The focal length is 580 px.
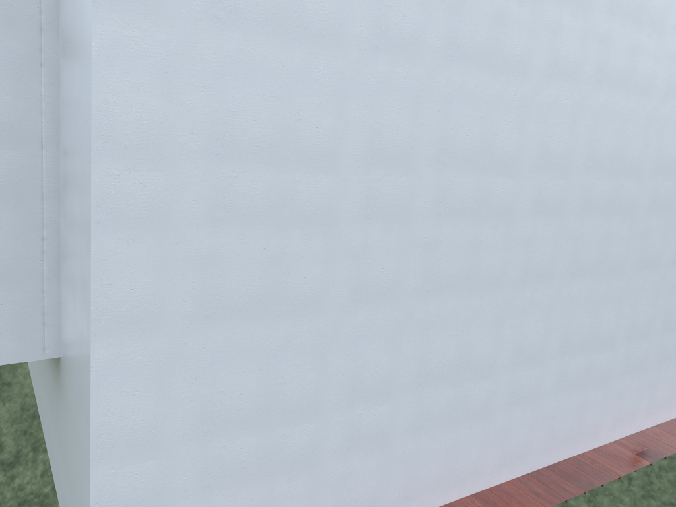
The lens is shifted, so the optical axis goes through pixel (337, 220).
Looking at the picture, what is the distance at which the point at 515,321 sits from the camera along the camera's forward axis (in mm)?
2732

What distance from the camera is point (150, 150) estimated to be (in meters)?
1.72

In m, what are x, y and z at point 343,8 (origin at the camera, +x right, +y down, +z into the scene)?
(0.02, -0.72, 1.97)

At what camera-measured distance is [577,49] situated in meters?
2.63

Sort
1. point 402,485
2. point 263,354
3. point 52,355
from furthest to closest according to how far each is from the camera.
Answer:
point 402,485
point 52,355
point 263,354

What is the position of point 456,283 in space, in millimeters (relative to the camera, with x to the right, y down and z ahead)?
(503, 266, 2483)

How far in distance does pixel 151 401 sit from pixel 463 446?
151 centimetres

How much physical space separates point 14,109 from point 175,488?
1.46 metres

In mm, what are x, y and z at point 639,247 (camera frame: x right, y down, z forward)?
(1635, 147, 3172)

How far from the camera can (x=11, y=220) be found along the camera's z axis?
2.18m

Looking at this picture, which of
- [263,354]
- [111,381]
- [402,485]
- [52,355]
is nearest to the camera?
[111,381]

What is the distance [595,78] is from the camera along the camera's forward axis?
273 cm

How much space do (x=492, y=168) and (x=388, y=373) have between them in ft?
3.14

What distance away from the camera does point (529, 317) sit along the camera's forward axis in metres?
2.78

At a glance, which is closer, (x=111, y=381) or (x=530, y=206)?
(x=111, y=381)

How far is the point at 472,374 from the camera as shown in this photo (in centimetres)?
263

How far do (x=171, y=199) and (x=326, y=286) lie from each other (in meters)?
0.66

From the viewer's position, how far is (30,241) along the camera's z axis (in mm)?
2228

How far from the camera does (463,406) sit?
264cm

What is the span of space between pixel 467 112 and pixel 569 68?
64cm

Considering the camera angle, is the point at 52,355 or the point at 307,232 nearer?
the point at 307,232

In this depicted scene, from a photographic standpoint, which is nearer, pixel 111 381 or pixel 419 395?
pixel 111 381

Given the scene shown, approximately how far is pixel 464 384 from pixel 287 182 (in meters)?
1.31
